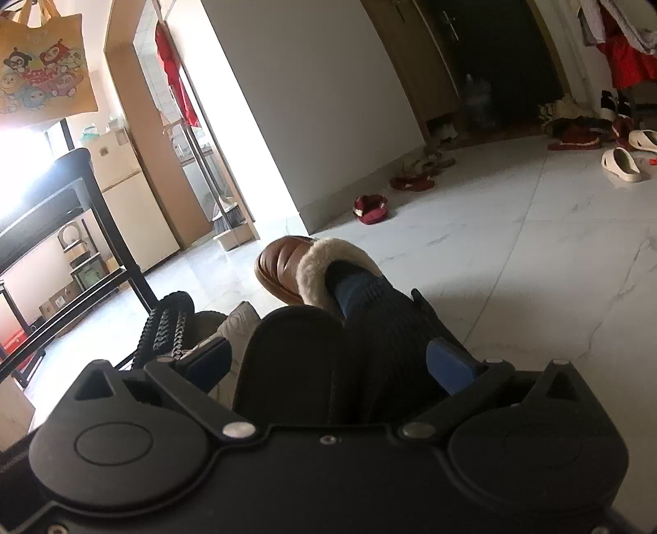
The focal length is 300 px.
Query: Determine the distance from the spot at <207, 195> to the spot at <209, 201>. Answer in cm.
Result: 6
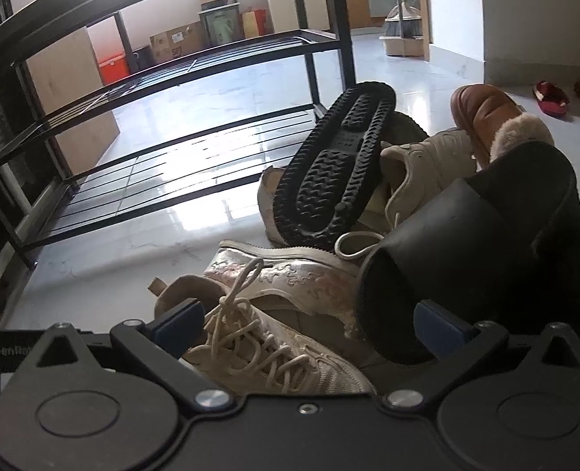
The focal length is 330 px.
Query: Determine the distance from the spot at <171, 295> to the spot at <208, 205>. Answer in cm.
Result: 32
